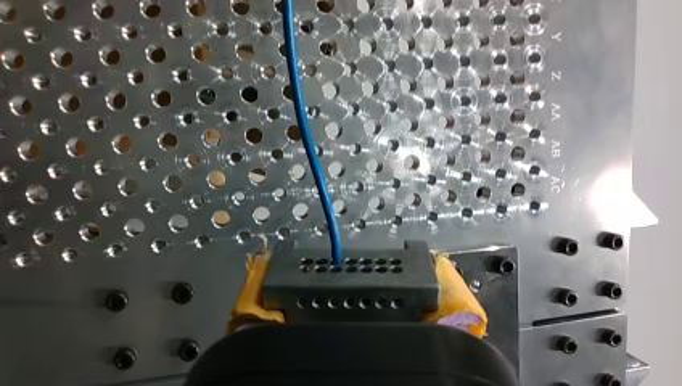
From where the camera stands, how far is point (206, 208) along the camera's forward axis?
23.8cm

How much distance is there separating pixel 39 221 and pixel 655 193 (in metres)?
0.351

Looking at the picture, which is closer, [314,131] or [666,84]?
[314,131]

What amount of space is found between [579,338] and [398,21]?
210 millimetres

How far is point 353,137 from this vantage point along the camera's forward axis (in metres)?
0.246

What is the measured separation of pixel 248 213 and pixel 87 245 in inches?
2.99

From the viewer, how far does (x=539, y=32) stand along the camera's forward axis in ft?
0.839

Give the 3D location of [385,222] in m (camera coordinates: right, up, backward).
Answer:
(0.022, -0.009, -0.256)

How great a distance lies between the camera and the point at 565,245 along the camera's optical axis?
0.273 metres

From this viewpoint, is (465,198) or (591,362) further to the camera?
(591,362)

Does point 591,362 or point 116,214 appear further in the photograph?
point 591,362

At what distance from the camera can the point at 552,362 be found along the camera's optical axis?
0.289 m

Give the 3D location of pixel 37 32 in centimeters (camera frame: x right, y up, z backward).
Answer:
(-13.4, 7.6, -21.3)

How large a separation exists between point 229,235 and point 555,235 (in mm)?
181

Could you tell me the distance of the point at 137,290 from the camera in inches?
9.35

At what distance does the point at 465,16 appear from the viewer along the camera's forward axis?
247 mm

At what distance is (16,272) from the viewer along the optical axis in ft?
0.741
